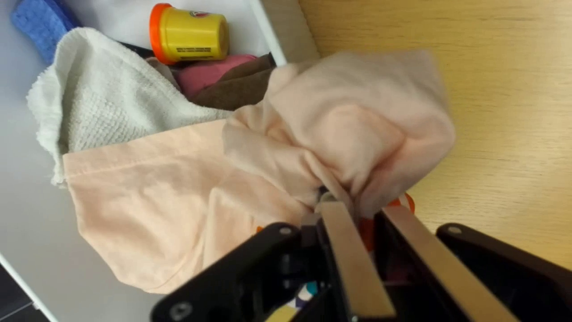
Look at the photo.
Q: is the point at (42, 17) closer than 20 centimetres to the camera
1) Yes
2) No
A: 2) No
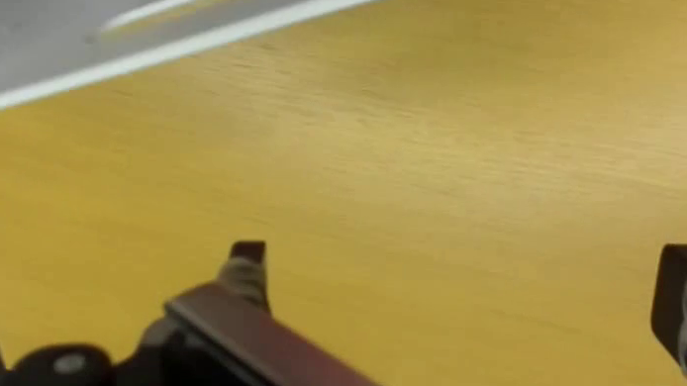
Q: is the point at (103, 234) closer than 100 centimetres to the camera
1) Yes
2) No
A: 1) Yes
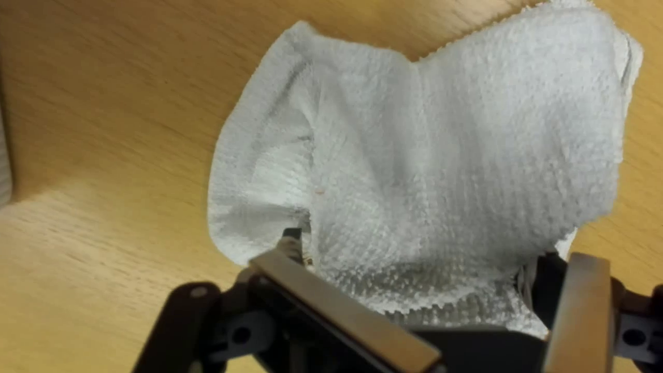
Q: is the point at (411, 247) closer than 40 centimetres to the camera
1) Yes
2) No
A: 1) Yes
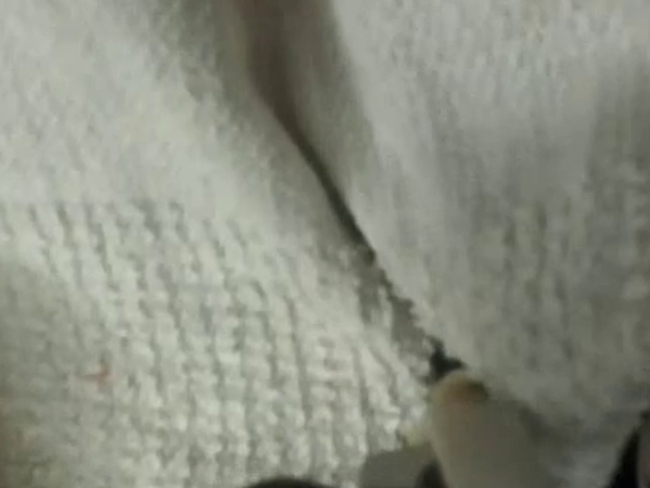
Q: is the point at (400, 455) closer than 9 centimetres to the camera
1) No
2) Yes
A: 1) No
